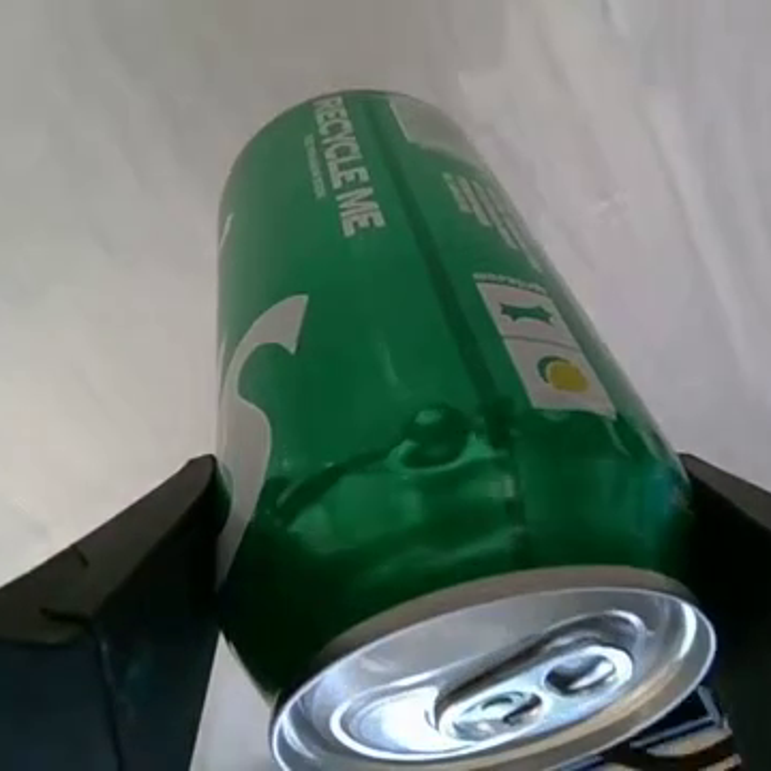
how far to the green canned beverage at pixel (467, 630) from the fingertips 3.8cm.
